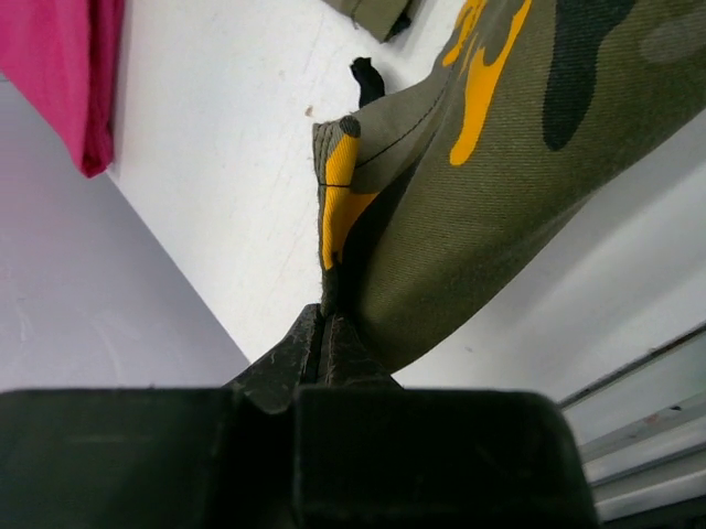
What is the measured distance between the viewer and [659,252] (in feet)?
0.524

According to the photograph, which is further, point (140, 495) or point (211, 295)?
point (211, 295)

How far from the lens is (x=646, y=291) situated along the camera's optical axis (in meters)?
0.167

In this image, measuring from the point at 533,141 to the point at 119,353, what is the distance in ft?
1.426

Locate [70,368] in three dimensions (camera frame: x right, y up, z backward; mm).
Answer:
(-254, -92, -396)

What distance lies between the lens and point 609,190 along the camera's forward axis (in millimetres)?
163

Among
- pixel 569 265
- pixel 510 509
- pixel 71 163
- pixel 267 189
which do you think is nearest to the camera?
pixel 510 509

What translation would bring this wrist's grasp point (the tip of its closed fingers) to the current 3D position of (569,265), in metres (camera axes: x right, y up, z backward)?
(0.101, 0.018, -0.034)

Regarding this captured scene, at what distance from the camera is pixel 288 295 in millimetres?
335

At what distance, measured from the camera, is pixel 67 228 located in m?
0.483

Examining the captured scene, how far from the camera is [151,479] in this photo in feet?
0.100

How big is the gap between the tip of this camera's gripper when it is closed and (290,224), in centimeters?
16.3

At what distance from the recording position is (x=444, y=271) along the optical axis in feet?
0.385

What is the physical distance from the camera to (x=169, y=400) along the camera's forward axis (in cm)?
3.4

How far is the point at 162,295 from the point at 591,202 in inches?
17.03

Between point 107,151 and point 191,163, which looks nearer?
point 191,163

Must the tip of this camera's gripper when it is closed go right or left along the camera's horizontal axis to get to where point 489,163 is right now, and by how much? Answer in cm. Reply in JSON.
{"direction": "right", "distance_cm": 3.9}

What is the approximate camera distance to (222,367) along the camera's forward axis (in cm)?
45.2

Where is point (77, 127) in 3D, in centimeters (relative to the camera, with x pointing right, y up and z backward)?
(-25.9, 13.7, -41.6)

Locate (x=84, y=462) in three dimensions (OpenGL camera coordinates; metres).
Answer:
(-0.019, -0.014, -0.031)

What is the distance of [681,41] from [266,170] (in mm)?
250

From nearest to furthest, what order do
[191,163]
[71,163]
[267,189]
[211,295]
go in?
[267,189] < [191,163] < [211,295] < [71,163]

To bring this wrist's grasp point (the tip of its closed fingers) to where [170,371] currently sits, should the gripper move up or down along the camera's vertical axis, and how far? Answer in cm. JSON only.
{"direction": "down", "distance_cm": 8.6}

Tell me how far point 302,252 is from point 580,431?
0.195 m

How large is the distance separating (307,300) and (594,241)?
198 mm

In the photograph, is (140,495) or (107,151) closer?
(140,495)

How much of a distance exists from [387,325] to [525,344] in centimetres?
11.2
